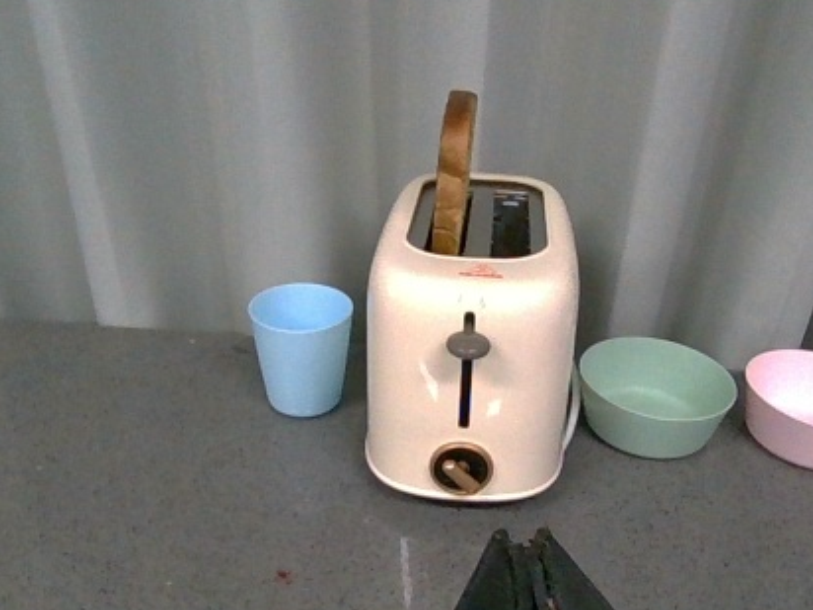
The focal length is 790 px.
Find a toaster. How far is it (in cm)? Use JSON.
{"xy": [472, 399], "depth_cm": 46.7}
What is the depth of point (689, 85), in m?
0.581
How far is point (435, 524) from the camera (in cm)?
51.8
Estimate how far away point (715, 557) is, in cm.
50.2
